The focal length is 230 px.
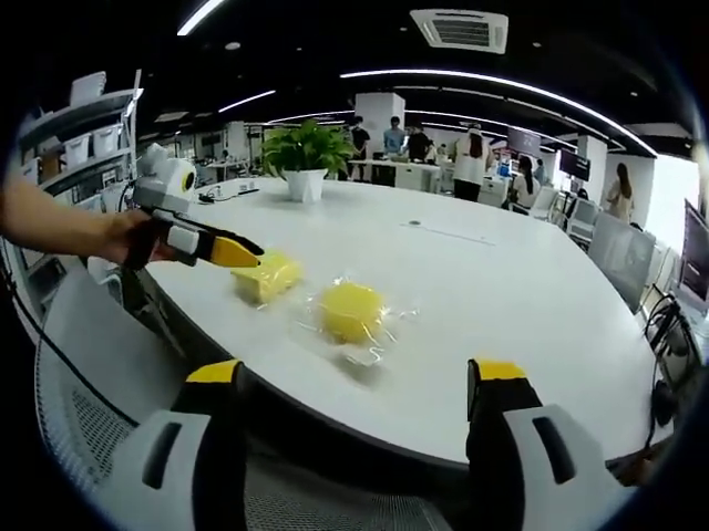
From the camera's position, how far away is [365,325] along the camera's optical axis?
25.9 cm

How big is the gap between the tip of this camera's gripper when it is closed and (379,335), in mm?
156

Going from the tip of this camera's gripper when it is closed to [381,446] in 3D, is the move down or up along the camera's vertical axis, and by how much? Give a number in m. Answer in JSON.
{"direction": "down", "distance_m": 0.110}

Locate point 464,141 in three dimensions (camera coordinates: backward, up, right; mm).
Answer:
(-2257, 1405, 1262)

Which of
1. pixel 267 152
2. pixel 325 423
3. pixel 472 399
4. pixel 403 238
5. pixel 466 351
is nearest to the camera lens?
pixel 472 399

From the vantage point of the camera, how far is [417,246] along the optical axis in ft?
1.73

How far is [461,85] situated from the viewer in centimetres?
349.1

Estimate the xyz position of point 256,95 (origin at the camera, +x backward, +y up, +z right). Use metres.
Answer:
(-4.114, 3.915, -2.364)

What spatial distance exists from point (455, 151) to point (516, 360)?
2809 millimetres

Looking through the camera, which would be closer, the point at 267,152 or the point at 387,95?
the point at 267,152

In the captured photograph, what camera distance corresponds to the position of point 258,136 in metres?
5.09

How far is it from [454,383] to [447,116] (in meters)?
6.92

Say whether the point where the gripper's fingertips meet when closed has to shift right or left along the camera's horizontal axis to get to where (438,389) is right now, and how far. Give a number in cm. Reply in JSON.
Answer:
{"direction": "right", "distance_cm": 7.4}

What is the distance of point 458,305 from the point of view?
332mm

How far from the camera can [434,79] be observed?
3.51 m

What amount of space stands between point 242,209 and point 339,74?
4.38 meters

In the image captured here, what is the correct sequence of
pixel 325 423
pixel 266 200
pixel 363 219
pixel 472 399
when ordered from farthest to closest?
1. pixel 266 200
2. pixel 363 219
3. pixel 325 423
4. pixel 472 399

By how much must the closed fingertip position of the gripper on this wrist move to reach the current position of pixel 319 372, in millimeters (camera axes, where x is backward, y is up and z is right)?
(-102, -65, -51)

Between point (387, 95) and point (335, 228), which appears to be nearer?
point (335, 228)

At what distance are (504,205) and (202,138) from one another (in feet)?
23.36

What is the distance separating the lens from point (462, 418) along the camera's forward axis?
0.17 meters

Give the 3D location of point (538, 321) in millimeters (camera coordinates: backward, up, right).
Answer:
(-285, -98, 297)

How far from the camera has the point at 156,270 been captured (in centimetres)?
39.0

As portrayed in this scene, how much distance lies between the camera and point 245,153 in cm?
524.9

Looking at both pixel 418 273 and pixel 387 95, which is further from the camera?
pixel 387 95

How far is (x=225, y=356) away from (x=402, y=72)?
463.7 centimetres

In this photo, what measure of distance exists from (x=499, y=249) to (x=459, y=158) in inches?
91.96
